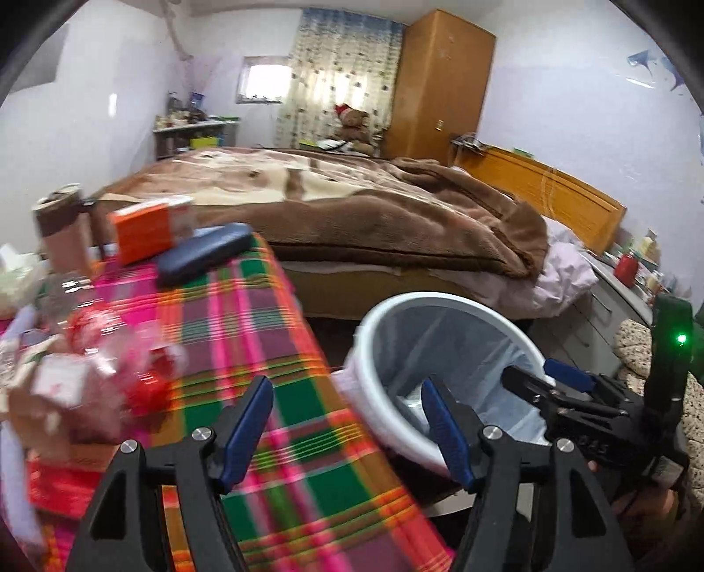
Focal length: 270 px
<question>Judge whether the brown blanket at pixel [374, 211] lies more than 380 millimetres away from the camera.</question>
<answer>Yes</answer>
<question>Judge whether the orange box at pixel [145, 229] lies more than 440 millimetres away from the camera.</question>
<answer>No</answer>
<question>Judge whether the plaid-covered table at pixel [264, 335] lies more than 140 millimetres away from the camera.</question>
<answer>Yes</answer>
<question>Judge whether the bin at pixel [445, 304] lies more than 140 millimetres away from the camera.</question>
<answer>Yes</answer>
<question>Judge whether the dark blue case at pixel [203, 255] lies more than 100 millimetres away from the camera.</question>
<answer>Yes</answer>
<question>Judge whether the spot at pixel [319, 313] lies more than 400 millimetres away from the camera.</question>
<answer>Yes</answer>
